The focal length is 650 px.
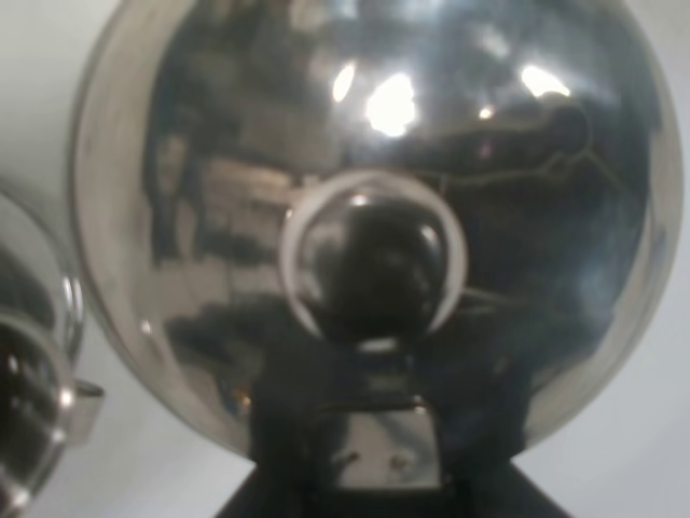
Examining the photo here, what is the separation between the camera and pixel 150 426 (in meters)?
0.24

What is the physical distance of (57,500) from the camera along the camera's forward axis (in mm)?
217

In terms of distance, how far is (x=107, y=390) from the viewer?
8.57 inches

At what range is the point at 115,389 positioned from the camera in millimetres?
220

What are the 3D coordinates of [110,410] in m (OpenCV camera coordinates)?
(-0.079, 0.050, 0.222)

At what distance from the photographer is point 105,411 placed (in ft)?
0.72

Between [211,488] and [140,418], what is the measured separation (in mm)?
69

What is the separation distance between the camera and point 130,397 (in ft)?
0.74

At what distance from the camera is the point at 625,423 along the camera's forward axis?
302mm

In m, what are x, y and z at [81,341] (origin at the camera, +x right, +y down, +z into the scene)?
(-0.082, 0.025, 0.204)

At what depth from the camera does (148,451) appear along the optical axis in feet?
0.80

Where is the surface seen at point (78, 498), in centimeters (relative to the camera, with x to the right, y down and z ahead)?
(-9.1, 8.0, 22.4)

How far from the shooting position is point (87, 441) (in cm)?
21.9
